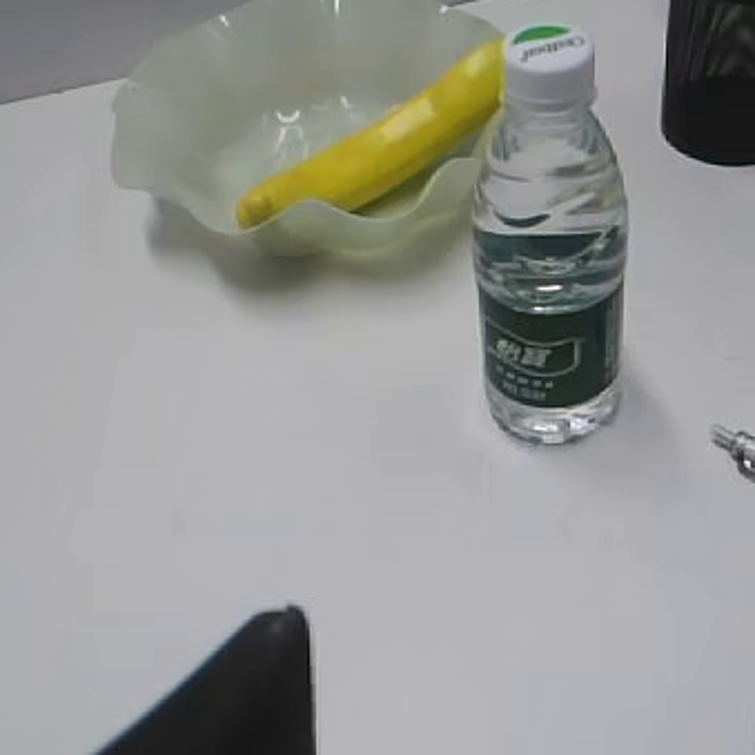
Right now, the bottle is 27.0 centimetres from the gripper tips.
